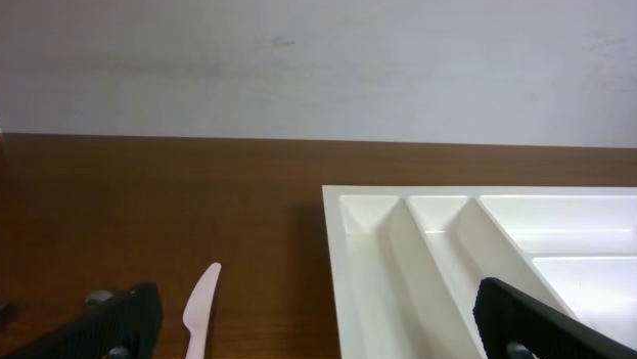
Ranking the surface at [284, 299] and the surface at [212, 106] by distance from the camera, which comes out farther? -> surface at [212, 106]
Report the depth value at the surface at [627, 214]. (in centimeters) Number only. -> 39.7
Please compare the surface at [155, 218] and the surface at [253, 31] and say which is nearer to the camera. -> surface at [155, 218]
